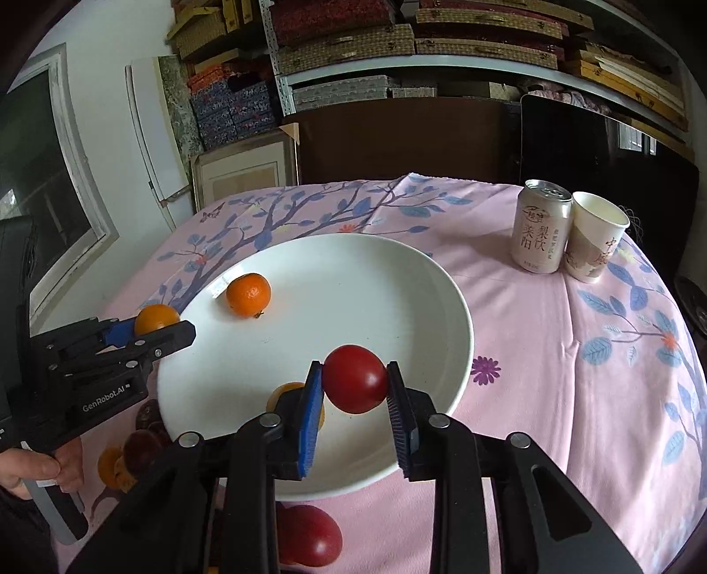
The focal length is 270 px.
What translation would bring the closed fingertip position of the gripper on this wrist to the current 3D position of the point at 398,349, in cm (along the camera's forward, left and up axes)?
(7.7, -3.2, 0.0)

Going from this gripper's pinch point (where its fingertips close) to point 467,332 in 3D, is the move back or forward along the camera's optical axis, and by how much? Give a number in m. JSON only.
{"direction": "forward", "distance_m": 0.042}

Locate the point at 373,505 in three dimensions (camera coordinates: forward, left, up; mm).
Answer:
(129, -11, -122)

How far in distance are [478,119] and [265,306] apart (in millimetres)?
956

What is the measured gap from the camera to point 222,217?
483mm

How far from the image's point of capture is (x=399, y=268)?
9.89 inches

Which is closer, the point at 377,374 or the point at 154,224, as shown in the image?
the point at 377,374

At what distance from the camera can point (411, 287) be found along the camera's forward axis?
23.7 cm

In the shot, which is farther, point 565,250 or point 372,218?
point 372,218

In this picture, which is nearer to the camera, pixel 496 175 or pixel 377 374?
pixel 377 374

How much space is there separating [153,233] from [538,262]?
4.899 feet

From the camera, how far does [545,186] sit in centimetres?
21.3

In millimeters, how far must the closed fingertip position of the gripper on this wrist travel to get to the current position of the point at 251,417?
102

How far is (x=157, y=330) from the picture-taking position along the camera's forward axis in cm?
14.2

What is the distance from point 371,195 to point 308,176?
0.79 meters

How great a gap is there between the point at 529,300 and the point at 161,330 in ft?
0.99

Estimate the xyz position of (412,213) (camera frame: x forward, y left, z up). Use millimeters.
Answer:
(361, -79, 122)

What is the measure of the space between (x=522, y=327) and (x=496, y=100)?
3.074 ft

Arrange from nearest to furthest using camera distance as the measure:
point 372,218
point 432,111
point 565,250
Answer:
point 565,250 < point 372,218 < point 432,111

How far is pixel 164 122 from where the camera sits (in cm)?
89.9

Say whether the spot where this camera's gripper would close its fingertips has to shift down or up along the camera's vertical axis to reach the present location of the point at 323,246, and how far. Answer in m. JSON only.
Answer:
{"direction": "up", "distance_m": 0.095}

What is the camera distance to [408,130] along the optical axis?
0.84 m

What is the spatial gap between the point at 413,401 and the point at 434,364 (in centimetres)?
9.6

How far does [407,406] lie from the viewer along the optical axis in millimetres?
85

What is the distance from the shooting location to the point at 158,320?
152mm

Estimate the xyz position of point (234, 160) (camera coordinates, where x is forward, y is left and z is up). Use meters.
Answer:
(1.052, 0.558, 0.654)

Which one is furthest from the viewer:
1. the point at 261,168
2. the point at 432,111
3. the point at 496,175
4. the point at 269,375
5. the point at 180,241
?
the point at 261,168
